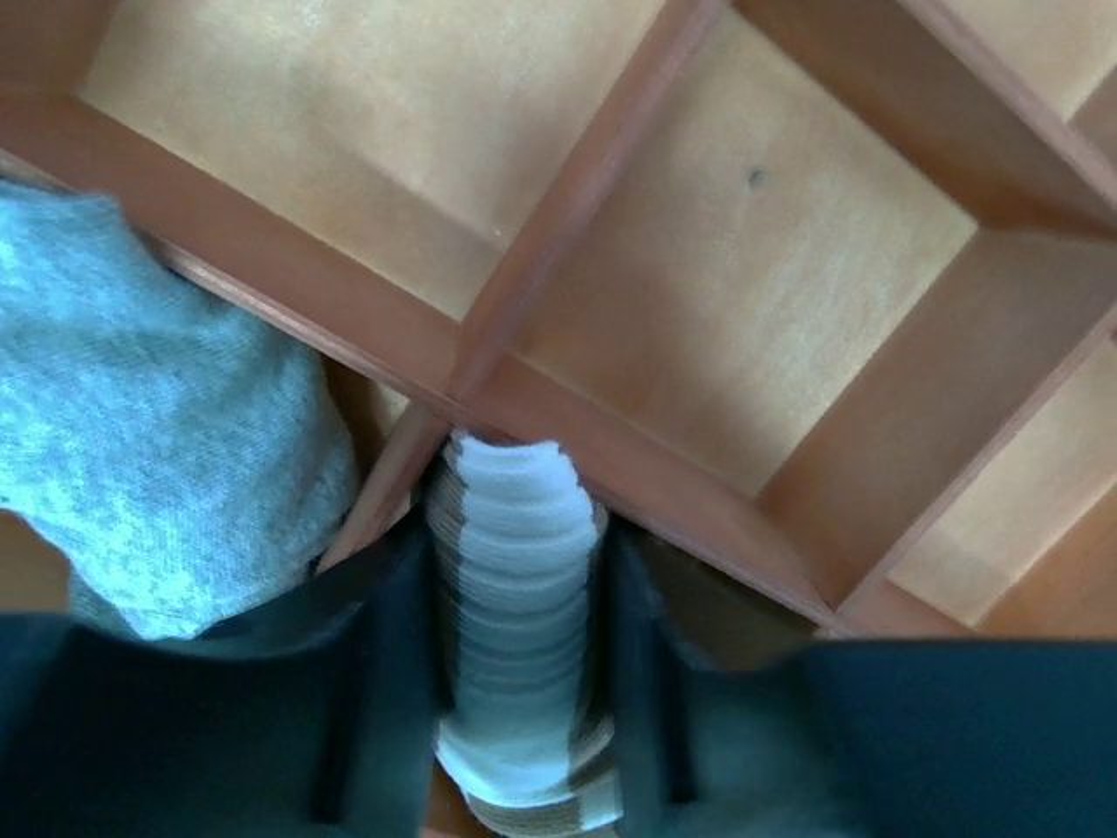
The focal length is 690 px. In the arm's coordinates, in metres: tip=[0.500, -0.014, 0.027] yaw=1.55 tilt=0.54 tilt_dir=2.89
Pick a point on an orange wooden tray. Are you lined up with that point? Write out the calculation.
Orange wooden tray: at (576, 439)
Going straight down, the gripper lands at: (528, 504)
Offset right in the image ≈ 0.009 m
Offset up in the image ≈ 0.020 m
Image right, in the arm's axes = (cos(yaw), sin(yaw)) = (cos(1.55), sin(1.55)) = (0.021, 1.000)
Image up, in the arm's axes = (-sin(yaw), cos(yaw)) = (-1.000, 0.021)
Move = offset right * image right + offset up * image up = 0.009 * (0.021, 1.000) + 0.020 * (-1.000, 0.021) = (-0.020, 0.009) m
Goal = tip + move = (0.500, -0.014) + (-0.020, 0.009) = (0.480, -0.005) m
Distance to move = sqrt((-0.020)^2 + 0.009^2) = 0.022 m
Lined up (within 0.02 m)? 0.022 >= 0.02, so no
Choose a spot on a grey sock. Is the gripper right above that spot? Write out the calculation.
Grey sock: at (159, 439)
Going straight down, the gripper lands at: (528, 504)
Offset right in the image ≈ -0.059 m
Offset up in the image ≈ 0.030 m
Image right, in the arm's axes = (cos(yaw), sin(yaw)) = (cos(1.55), sin(1.55)) = (0.021, 1.000)
Image up, in the arm's axes = (-sin(yaw), cos(yaw)) = (-1.000, 0.021)
Move = offset right * image right + offset up * image up = -0.059 * (0.021, 1.000) + 0.030 * (-1.000, 0.021) = (-0.031, -0.058) m
Goal = tip + move = (0.500, -0.014) + (-0.031, -0.058) = (0.469, -0.072) m
Distance to move = sqrt((-0.031)^2 + (-0.058)^2) = 0.066 m
Lined up (within 0.02 m)? 0.066 >= 0.02, so no
